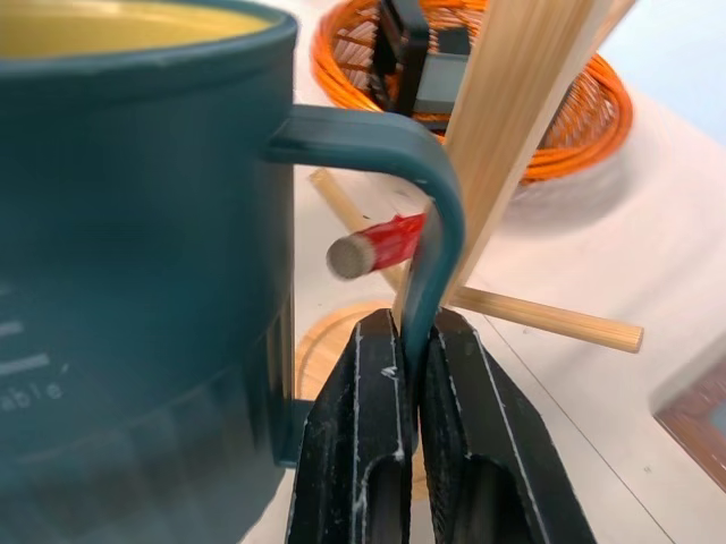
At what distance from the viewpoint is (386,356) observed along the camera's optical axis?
0.243 ft

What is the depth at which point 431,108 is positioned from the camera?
0.340 meters

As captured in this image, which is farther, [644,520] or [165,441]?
[644,520]

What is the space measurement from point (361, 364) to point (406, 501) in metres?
0.021

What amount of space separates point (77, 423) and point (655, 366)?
32.9cm

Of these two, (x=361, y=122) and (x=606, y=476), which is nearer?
(x=361, y=122)

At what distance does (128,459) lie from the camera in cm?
7.3

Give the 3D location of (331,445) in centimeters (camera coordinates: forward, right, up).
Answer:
(6.1, -0.3, -2.4)

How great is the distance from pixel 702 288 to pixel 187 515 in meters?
0.381

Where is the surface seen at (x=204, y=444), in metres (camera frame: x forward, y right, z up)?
(0.080, -0.027, -0.031)

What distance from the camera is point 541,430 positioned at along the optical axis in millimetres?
62

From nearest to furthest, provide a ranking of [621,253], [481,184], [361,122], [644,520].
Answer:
1. [361,122]
2. [481,184]
3. [644,520]
4. [621,253]

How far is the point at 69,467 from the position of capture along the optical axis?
0.069 metres

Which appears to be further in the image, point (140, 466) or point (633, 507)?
point (633, 507)

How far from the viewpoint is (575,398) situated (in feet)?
0.895

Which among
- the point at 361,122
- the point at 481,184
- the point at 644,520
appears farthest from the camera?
the point at 644,520

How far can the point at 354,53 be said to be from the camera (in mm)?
385

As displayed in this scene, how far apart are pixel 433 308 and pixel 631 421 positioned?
261mm

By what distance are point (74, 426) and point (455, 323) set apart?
0.206 ft

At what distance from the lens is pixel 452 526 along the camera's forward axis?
0.212 feet

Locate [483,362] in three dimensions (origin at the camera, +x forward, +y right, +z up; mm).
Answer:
(72, 21, -15)

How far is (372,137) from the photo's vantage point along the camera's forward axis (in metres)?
0.065

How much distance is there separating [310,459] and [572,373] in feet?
0.872
